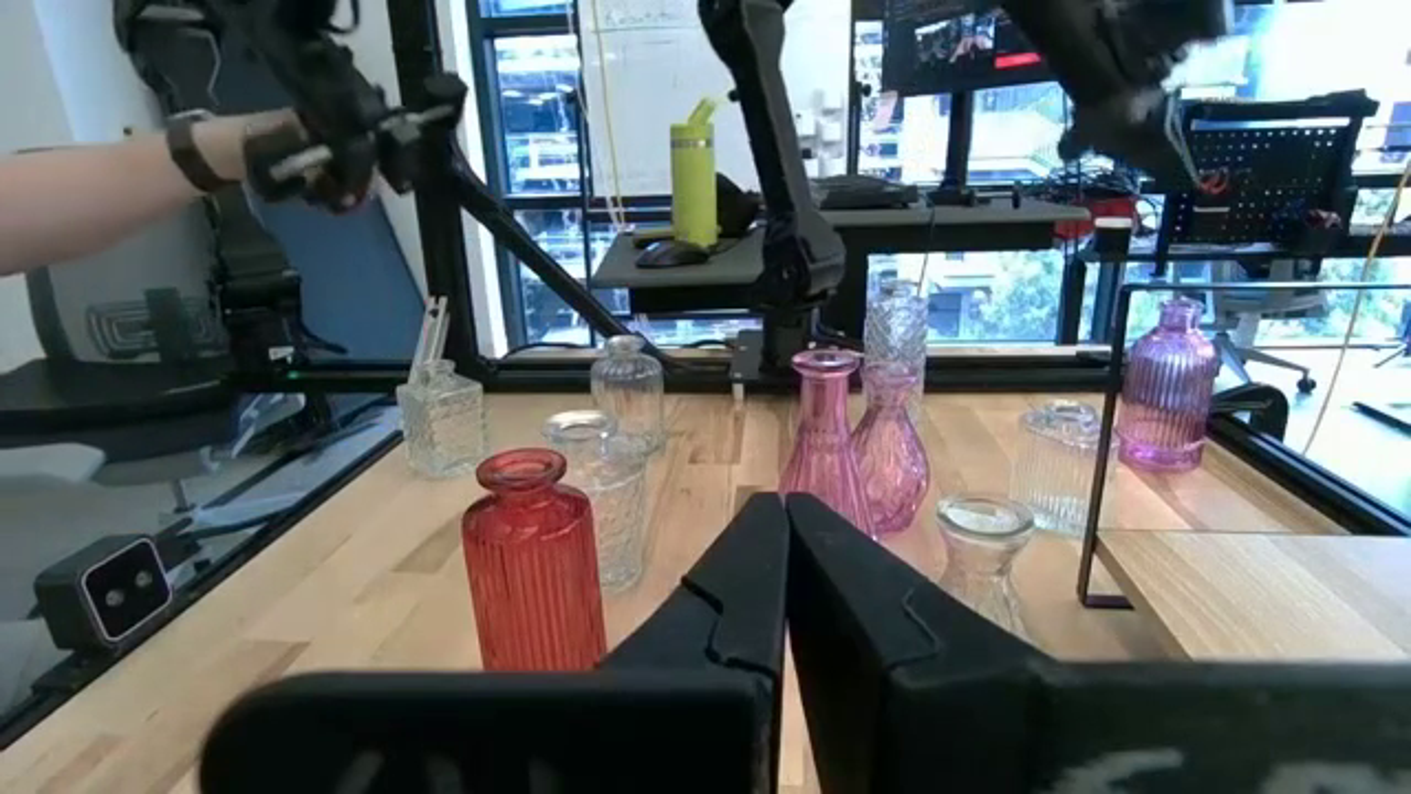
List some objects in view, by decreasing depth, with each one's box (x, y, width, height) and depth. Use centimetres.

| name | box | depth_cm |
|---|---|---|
| black office chair | [1155, 90, 223, 303] | 219.4 |
| green tumbler | [670, 124, 49, 123] | 121.2 |
| black computer mouse | [635, 240, 75, 29] | 117.6 |
| clear glass jar | [397, 360, 92, 119] | 59.0 |
| purple glass vase | [1116, 298, 103, 174] | 55.0 |
| clear glass jar | [1010, 399, 90, 137] | 47.4 |
| purple glass vase | [853, 362, 77, 174] | 46.8 |
| clear glass vase | [864, 278, 62, 143] | 46.4 |
| wooden board | [0, 395, 1336, 399] | 44.8 |
| clear glass vase | [542, 410, 104, 183] | 40.7 |
| black camera device | [33, 536, 139, 117] | 36.5 |
| wooden board | [1100, 532, 311, 130] | 33.1 |
| red glass vase | [463, 450, 143, 220] | 27.3 |
| clear glass jar | [937, 496, 97, 144] | 26.5 |

